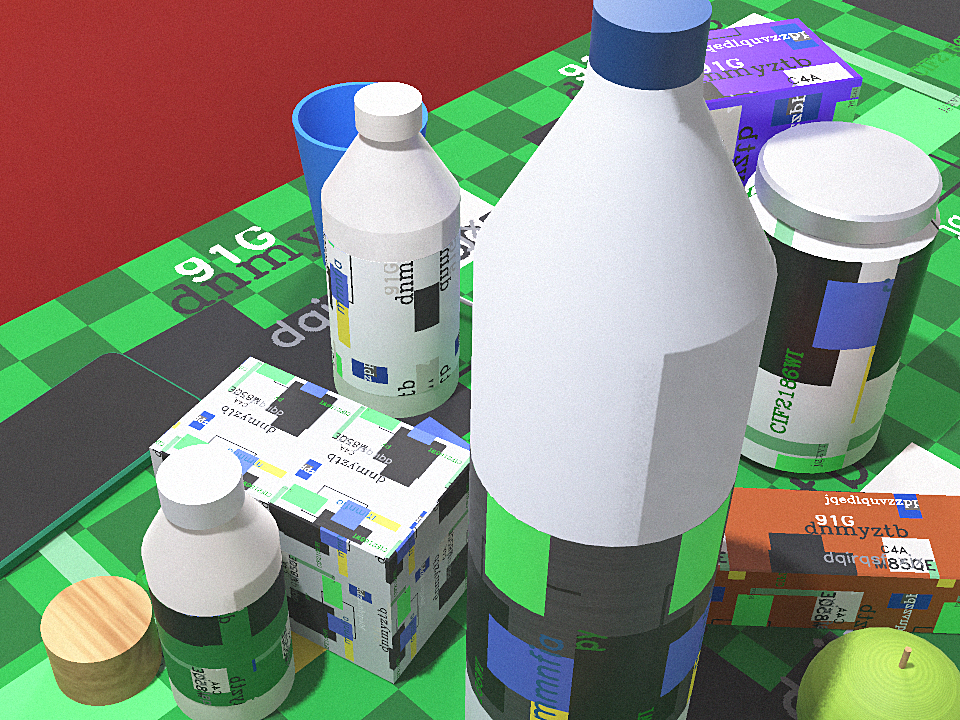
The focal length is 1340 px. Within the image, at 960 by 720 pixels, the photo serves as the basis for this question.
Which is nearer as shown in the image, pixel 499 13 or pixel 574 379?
pixel 574 379

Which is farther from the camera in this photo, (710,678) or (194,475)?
(710,678)

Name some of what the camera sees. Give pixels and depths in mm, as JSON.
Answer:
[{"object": "box", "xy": [344, 509], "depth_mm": 520}]

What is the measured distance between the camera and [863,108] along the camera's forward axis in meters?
0.914

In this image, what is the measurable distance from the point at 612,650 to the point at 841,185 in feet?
0.778

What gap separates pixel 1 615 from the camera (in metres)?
0.575

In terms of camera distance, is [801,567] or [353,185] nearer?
[801,567]

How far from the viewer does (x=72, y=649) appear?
527mm

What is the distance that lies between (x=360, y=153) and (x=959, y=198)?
424 mm

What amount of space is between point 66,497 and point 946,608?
394 millimetres

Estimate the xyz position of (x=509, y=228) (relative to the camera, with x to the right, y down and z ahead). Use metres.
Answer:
(0.008, -0.037, 0.371)

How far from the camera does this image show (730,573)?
1.822ft

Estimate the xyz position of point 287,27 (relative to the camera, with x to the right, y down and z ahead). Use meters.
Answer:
(-0.154, -0.266, 1.067)

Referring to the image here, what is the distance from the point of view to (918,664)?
49.2 centimetres

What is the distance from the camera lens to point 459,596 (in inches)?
23.04

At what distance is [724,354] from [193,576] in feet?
0.717

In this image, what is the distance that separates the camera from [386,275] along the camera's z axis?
0.613m

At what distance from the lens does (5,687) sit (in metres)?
0.547
